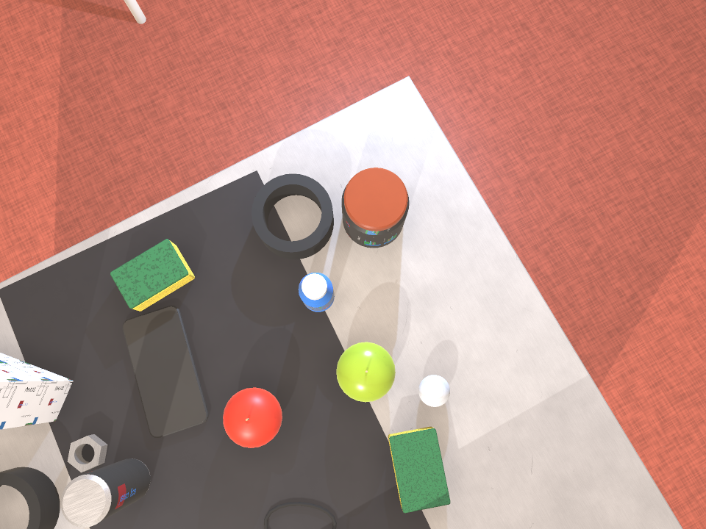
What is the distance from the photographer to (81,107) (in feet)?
5.566

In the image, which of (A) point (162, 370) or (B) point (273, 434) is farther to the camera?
(A) point (162, 370)

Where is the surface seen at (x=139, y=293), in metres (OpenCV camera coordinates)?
(-0.272, 0.037, 0.766)

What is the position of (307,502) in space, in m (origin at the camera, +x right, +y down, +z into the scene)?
(-0.058, 0.299, 0.753)

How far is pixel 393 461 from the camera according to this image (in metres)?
0.745

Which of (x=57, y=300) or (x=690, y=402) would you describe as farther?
(x=690, y=402)

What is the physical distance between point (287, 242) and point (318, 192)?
0.077 metres

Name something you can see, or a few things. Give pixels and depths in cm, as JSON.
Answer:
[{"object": "nut", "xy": [77, 455], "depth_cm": 75.5}, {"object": "ball", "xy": [434, 391], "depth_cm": 74.3}]

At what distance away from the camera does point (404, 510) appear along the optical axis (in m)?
0.723

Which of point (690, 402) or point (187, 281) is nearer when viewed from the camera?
point (187, 281)

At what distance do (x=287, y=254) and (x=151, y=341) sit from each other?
0.210m

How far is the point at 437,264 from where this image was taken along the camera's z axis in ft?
2.665

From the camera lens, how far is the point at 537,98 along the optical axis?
1703 millimetres

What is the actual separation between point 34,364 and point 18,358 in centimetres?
2.4

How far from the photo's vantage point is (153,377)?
0.776 m

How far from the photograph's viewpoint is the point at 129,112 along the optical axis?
1.694m

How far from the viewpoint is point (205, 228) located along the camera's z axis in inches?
32.31

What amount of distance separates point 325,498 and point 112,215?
3.807 ft
